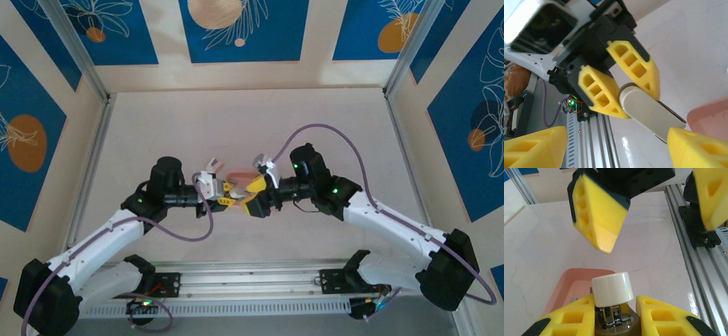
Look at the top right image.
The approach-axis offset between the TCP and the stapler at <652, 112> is 1.9 cm.
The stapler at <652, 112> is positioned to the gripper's right.
